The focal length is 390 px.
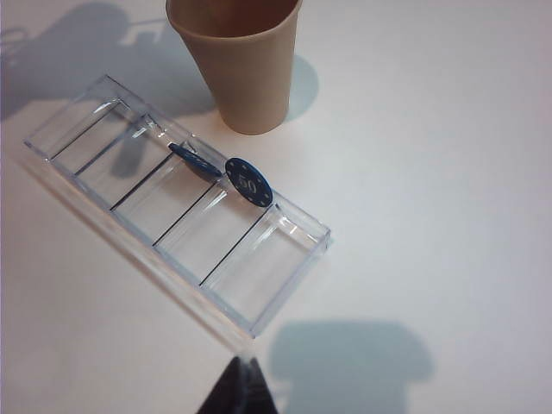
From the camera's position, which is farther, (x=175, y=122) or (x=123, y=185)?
(x=175, y=122)

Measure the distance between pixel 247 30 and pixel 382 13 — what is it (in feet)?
0.470

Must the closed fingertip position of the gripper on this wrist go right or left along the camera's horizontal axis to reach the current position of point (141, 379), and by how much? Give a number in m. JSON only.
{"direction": "left", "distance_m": 0.069}

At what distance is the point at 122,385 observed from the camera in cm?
22.0

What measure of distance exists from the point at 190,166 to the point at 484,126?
0.212 m

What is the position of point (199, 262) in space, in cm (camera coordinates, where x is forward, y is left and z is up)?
(24.9, 5.2, -3.6)

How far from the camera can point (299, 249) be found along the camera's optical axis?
0.814 ft

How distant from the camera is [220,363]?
0.727 feet

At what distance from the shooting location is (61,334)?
23.5 cm

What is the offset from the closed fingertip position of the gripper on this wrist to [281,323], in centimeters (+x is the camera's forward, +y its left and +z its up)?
(13.3, -0.9, -3.2)

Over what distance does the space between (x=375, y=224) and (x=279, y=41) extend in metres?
0.125

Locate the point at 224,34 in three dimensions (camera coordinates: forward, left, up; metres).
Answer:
(0.261, 0.037, 0.113)

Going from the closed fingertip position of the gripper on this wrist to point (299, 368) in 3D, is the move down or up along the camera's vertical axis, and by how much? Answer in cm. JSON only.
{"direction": "down", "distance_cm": 5.3}

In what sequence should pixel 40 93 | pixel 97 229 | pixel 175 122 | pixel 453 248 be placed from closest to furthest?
pixel 453 248 → pixel 97 229 → pixel 175 122 → pixel 40 93

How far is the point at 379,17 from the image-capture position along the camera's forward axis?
1.107 ft

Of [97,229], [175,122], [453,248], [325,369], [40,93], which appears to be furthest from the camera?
[40,93]

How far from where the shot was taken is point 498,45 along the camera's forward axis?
1.035ft

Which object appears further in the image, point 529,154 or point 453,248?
point 529,154

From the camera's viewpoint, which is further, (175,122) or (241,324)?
(175,122)

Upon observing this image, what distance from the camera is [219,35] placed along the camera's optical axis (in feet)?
0.849

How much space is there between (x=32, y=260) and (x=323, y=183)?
0.198 m

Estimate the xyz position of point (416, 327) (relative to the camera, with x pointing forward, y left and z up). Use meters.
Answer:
(0.224, -0.077, -0.069)

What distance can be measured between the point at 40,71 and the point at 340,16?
260 mm

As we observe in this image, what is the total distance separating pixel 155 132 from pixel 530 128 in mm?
272

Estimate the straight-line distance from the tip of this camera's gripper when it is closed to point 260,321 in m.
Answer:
0.137

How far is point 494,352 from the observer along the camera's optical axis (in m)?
0.216

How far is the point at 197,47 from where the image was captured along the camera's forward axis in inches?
8.71
